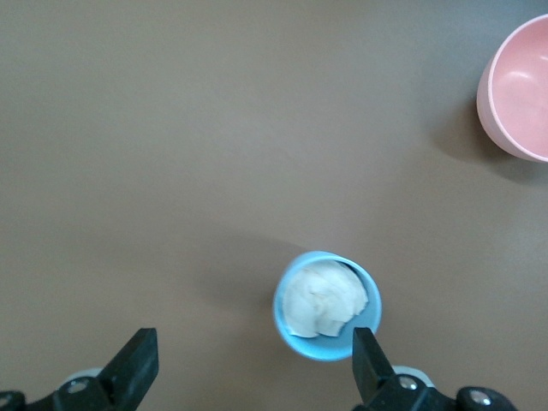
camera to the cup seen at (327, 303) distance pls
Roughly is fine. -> 28 centimetres
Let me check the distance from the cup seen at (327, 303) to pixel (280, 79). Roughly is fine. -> 23 centimetres
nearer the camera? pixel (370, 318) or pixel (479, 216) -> pixel (370, 318)
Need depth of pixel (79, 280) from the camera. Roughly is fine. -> 35 centimetres
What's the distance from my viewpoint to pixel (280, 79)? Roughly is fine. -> 35 centimetres
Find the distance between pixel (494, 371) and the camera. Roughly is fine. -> 35 centimetres
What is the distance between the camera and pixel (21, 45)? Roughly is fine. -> 34 centimetres
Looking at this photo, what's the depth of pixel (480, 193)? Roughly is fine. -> 35 centimetres
